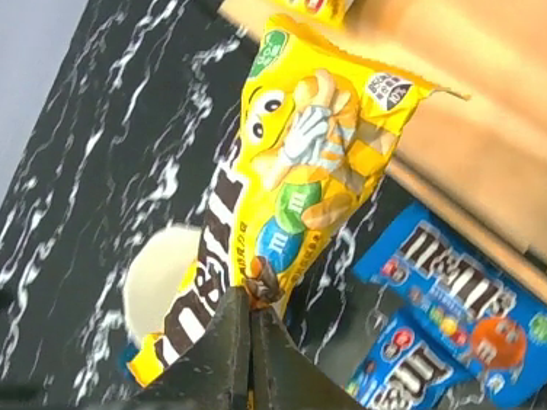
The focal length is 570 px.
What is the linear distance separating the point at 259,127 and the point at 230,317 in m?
0.047

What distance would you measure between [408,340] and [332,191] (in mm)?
265

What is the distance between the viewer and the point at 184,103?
1.818 ft

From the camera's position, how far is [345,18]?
0.901 feet

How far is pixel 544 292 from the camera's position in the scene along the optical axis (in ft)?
1.110

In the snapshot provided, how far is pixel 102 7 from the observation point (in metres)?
0.661

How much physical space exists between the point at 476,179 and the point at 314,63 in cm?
11.4

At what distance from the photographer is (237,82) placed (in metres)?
0.526

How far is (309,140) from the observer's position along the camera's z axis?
0.130 metres

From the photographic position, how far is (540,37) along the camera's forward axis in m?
0.228

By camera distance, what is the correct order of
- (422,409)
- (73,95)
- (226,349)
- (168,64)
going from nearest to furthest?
(226,349)
(422,409)
(168,64)
(73,95)

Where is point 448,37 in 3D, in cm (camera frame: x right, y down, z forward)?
(7.4, -7.1, 24.6)

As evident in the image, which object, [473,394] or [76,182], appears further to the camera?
[76,182]

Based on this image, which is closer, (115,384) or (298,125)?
(298,125)

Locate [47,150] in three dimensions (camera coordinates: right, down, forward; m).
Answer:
(-0.258, -0.062, 0.644)

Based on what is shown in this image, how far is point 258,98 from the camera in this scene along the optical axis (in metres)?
0.141

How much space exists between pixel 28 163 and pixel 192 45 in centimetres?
24.9

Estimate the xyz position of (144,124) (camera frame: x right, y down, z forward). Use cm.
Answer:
(-13.0, -8.1, 57.4)

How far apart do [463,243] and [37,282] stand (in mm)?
439

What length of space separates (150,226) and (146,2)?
256mm

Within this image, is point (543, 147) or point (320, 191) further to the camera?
point (543, 147)

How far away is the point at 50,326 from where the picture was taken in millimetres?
568

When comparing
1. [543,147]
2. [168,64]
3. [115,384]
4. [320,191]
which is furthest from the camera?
[168,64]
